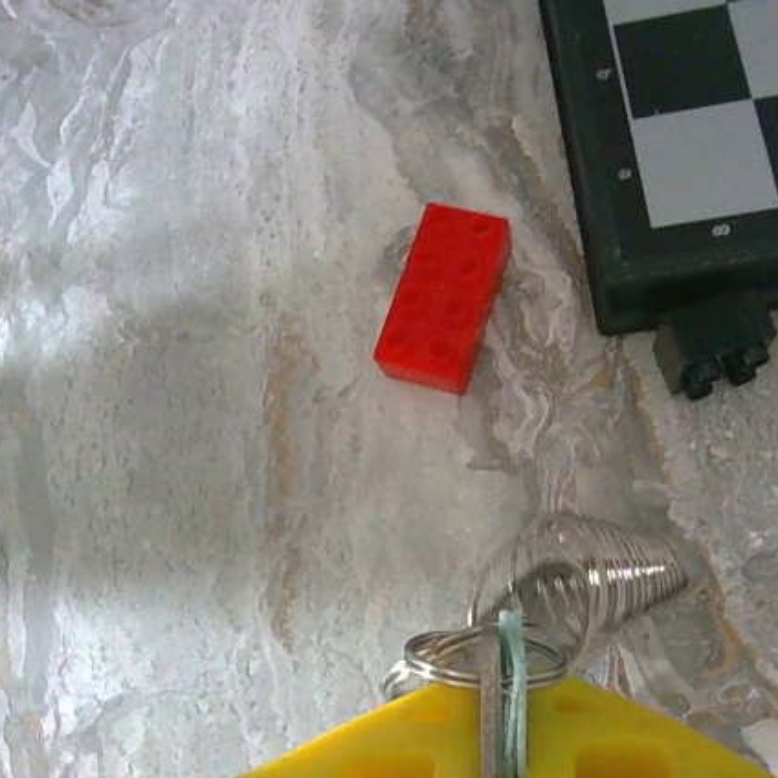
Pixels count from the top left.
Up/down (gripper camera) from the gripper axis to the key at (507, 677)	up
